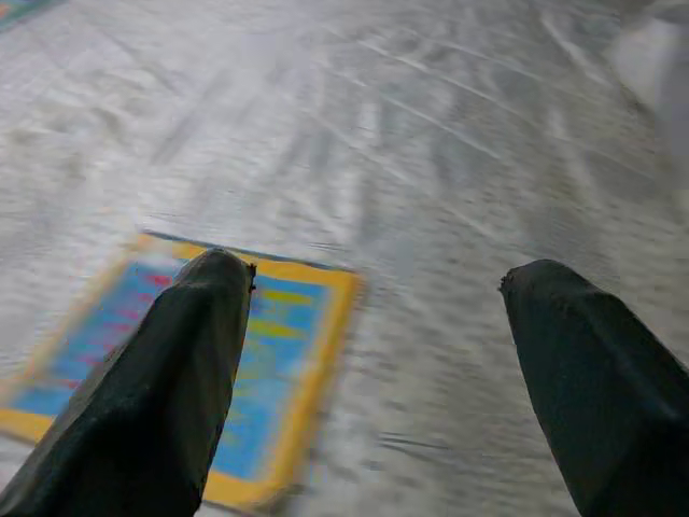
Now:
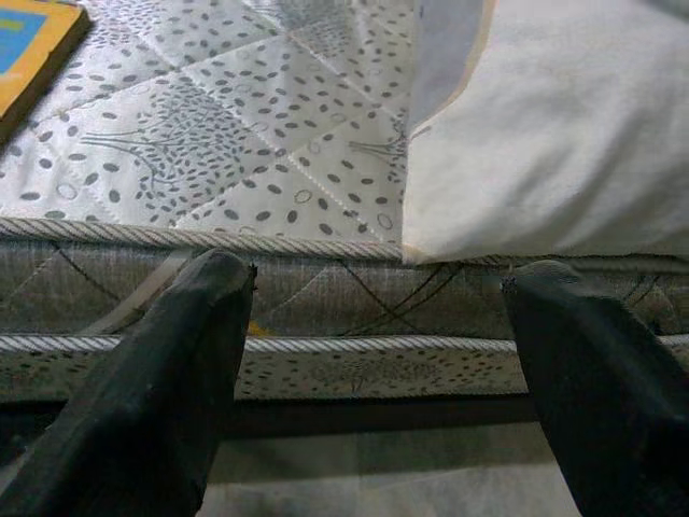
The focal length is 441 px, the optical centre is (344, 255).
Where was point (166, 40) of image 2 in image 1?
[432, 300]
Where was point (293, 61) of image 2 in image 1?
hidden
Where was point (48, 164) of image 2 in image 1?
[349, 479]
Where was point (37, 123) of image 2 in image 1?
[333, 420]
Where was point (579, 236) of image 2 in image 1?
out of view
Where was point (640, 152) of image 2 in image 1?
out of view
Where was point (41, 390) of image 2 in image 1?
out of view
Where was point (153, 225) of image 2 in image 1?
out of view
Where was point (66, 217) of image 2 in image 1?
out of view
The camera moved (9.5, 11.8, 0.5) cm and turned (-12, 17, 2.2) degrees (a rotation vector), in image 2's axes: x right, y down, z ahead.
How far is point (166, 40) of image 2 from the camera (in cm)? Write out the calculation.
Match in image 1: (432, 300)
Lens distortion: small
With the camera's turn undone = (432, 300) rotated by (12, -17, -2.2) degrees = (299, 206)
Shift in y = 206 − 40 = 166 px
Pixels from centre = 206 − 255 = -49 px
Depth = (focal length × move down − pixels from centre × move ahead) / shift = (441 × 11.8 − (-49) × 0.5) / 166 = (5203.8 − (-24.5)) / 166 = 5228.3 / 166 = 31.5 cm
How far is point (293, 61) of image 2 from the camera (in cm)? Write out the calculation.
Match in image 1: hidden, so can't triangulate
Depth ≈ 33.0 cm
